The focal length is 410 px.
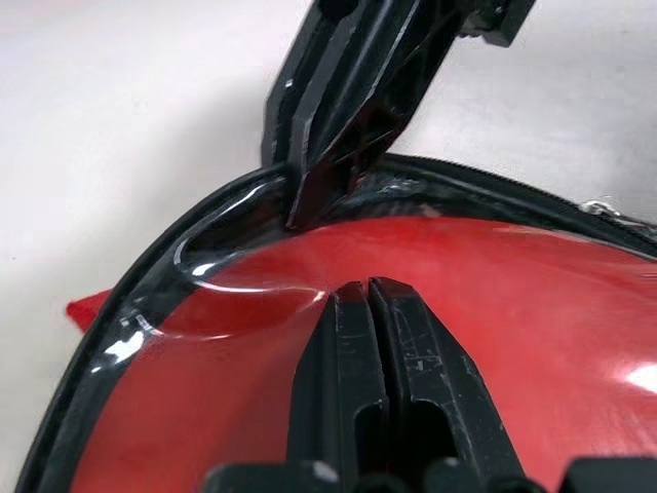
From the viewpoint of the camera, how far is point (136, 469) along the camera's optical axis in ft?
0.285

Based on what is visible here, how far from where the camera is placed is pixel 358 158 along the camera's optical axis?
107 millimetres

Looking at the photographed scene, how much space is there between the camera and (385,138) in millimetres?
108

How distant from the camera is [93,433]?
9.1cm

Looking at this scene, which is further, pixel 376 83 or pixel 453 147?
pixel 453 147

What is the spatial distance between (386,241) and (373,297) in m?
0.029

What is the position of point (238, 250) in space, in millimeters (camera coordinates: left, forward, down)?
(26, 116, 0)

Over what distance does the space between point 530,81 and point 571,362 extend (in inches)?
5.26

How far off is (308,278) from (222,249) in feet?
0.089

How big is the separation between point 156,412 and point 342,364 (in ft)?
0.179

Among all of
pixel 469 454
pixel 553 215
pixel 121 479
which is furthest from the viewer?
pixel 553 215

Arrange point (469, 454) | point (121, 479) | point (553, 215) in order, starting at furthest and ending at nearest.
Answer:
point (553, 215)
point (121, 479)
point (469, 454)

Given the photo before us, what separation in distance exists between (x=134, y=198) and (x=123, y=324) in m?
0.067

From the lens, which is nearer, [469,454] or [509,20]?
[469,454]

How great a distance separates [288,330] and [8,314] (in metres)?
0.095

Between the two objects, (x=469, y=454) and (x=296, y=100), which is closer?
(x=469, y=454)

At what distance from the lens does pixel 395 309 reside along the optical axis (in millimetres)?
78

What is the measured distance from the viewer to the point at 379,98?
0.094m

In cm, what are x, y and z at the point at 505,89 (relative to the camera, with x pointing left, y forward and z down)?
(-7.8, 17.5, -7.1)

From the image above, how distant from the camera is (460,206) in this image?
12.7 centimetres

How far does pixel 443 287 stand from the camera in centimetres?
11.2

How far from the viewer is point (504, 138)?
15.8 centimetres

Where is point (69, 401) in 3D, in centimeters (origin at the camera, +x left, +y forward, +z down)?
(6.3, 9.7, 3.7)
